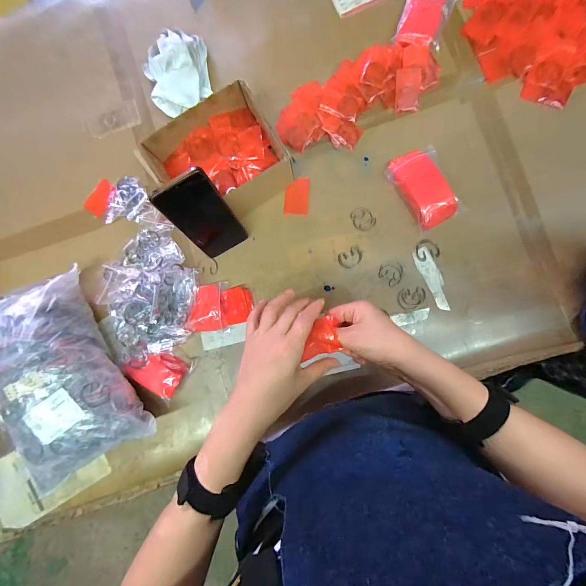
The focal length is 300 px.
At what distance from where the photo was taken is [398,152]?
20.19 inches

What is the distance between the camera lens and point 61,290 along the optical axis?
18.74 inches

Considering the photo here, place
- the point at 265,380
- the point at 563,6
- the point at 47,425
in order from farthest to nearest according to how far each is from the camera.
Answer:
1. the point at 563,6
2. the point at 47,425
3. the point at 265,380

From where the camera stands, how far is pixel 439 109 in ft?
1.675

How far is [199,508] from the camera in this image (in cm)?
29.7

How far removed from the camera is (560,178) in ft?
1.622

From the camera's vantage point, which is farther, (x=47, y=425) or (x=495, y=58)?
(x=495, y=58)

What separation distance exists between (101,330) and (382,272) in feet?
1.628

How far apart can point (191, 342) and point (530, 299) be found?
0.563 meters

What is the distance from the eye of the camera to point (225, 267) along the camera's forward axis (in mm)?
527

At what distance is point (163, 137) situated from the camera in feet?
1.536

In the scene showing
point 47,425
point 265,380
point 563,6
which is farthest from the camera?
point 563,6

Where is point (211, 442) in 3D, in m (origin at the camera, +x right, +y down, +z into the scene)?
(-0.084, 0.153, 0.312)

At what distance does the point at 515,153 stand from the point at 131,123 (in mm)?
668

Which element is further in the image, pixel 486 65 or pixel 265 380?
pixel 486 65

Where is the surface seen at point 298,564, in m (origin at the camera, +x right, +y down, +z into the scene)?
(0.003, 0.142, 0.159)

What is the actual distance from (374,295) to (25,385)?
52.3cm

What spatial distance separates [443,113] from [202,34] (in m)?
0.451

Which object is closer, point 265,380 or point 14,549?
point 265,380

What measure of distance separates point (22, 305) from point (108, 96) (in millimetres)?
395

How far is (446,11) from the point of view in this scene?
0.499 meters

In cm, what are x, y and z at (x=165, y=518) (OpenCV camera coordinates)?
(-12.6, 22.3, 30.1)

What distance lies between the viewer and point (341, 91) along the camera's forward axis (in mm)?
510
